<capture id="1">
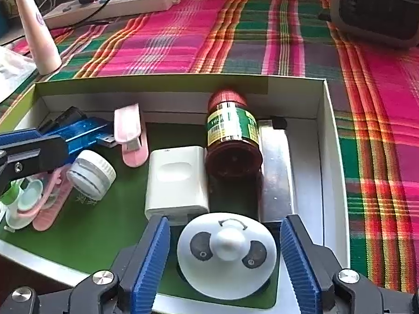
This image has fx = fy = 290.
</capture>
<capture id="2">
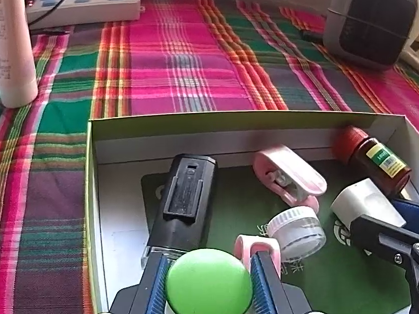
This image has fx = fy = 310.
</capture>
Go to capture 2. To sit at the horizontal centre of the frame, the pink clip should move left.
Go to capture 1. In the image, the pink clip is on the left.
